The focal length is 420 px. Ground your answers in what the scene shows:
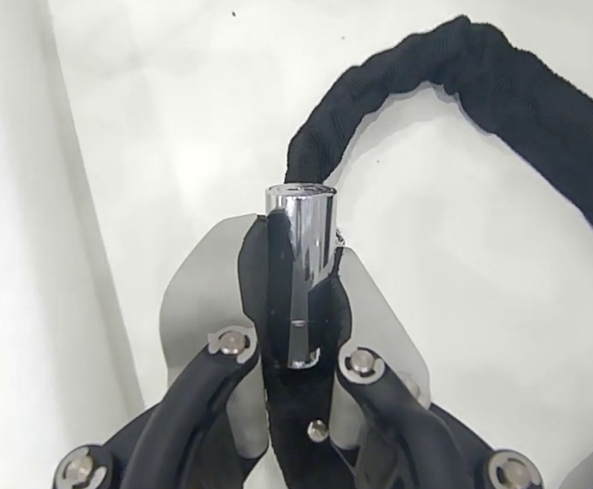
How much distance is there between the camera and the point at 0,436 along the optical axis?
11.4cm

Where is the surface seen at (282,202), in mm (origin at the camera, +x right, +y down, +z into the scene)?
(-4, -11, 107)

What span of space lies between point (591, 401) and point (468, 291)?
0.203 feet

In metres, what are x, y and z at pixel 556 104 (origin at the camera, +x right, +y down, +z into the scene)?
(0.102, -0.055, 0.161)

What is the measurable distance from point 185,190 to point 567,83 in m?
0.163

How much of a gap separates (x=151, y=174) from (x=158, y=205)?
1.5 cm

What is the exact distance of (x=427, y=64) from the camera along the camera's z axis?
174 mm

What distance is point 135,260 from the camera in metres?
0.170

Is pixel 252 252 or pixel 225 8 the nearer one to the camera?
pixel 252 252

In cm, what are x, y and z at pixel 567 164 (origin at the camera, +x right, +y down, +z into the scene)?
(10.8, -3.2, 16.4)

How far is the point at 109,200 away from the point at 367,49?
0.453ft

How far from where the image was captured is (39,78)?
180 mm

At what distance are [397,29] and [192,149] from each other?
115mm

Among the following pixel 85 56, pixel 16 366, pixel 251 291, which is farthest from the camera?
pixel 85 56

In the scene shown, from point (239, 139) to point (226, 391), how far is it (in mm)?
133

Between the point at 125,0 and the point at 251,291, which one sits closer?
the point at 251,291

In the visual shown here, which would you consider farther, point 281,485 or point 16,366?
point 281,485

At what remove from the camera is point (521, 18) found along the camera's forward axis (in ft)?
0.671

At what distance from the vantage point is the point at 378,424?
74 millimetres

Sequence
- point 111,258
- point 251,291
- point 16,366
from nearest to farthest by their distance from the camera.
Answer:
point 251,291 < point 16,366 < point 111,258

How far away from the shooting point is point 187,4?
20.8cm

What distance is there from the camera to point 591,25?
203mm

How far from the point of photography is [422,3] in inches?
8.17
